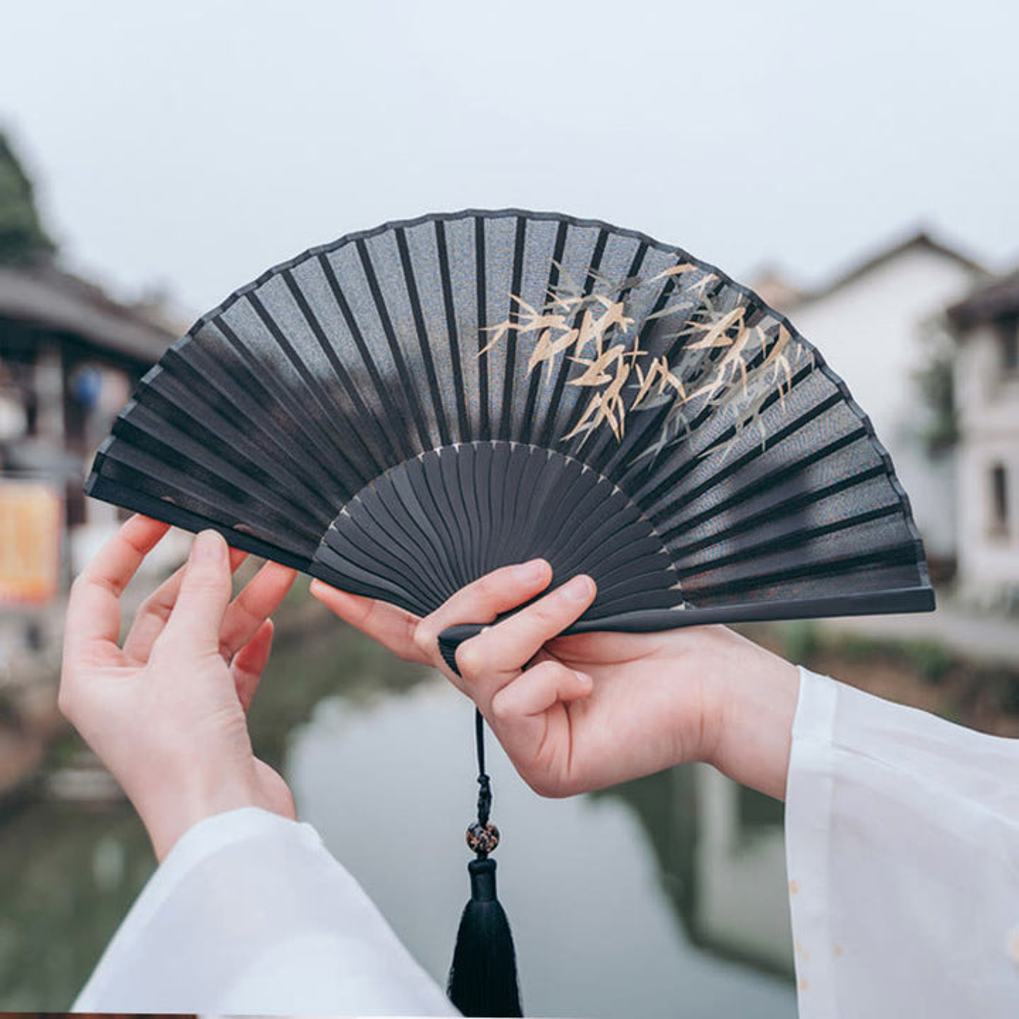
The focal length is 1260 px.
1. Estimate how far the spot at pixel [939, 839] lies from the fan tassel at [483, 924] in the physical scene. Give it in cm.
19.7 centimetres
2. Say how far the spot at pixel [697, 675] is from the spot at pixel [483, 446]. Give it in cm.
13.1 centimetres
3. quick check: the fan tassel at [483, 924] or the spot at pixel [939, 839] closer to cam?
the spot at pixel [939, 839]
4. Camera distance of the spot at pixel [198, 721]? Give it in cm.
43.0 centimetres
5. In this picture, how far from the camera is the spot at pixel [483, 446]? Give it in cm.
53.0 centimetres
